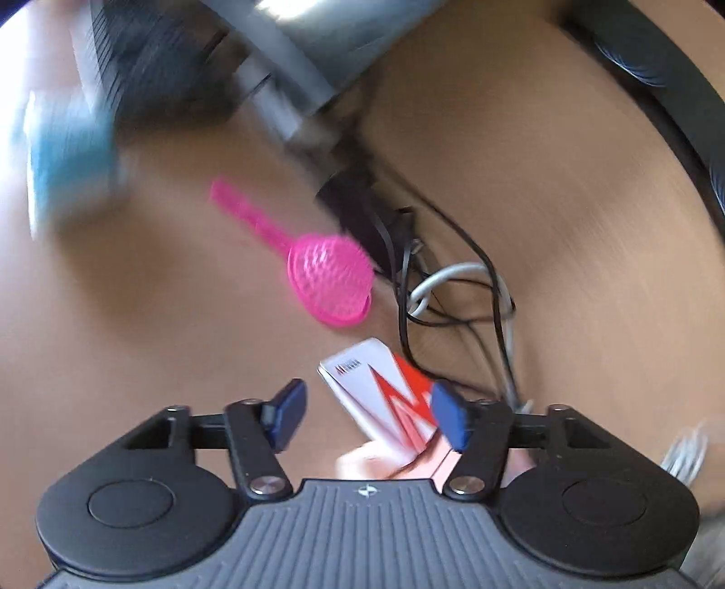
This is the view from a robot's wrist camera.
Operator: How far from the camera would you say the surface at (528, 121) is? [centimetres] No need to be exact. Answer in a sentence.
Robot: Seen from the camera, the surface at (528, 121) lies at a depth of 25 cm.
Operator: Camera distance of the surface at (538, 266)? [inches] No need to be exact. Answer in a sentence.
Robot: Along the camera's viewing axis, the surface at (538, 266) is 11 in out.
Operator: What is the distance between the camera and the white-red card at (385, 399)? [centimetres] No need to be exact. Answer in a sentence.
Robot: In camera coordinates, the white-red card at (385, 399) has a depth of 21 cm.
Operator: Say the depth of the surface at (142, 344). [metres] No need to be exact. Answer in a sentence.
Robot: The distance between the lens and the surface at (142, 344) is 0.15 m.
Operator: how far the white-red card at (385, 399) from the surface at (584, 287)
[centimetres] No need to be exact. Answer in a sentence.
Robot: The distance separating the white-red card at (385, 399) and the surface at (584, 287) is roughly 21 cm.
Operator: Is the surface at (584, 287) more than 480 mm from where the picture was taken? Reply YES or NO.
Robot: NO
